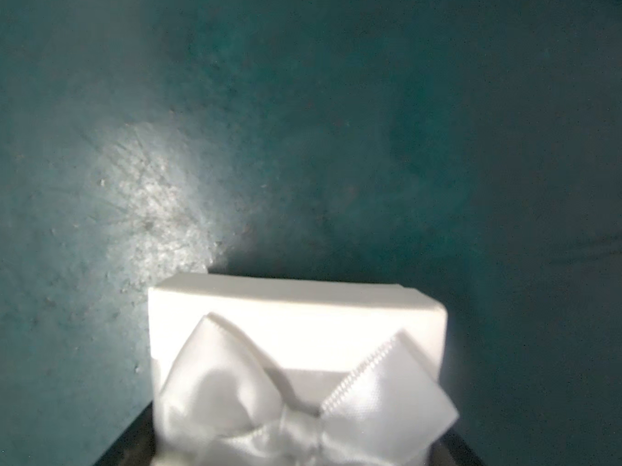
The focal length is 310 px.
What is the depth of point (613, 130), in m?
0.099
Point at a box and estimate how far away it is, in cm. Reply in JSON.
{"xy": [316, 326], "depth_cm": 7.2}
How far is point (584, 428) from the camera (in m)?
0.104
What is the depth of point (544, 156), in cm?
10.1
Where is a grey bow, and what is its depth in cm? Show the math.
Position in the image: (224, 416)
Opposite edges: (155, 415), (457, 415)
Size in pixels = 457 - 155 = 302 px
Actual size ≈ 7.0 cm
Distance = focal length · actual size / size in pixels = 310 · 7.0 / 302 = 7.2 cm
